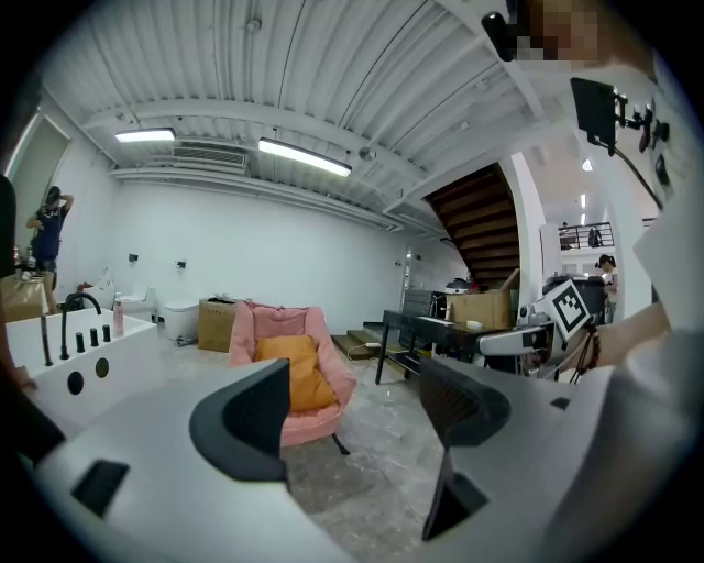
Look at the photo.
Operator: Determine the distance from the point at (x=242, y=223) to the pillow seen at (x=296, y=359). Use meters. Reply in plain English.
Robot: About 2.73 m.
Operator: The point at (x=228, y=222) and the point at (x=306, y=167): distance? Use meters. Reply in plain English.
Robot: Around 1.63 m.
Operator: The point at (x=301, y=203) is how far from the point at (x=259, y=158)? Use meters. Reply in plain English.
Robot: 1.07 m
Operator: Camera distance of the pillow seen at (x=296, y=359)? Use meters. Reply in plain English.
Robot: Around 0.84 m.
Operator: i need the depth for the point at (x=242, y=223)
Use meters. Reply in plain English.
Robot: Maybe 2.49 m.
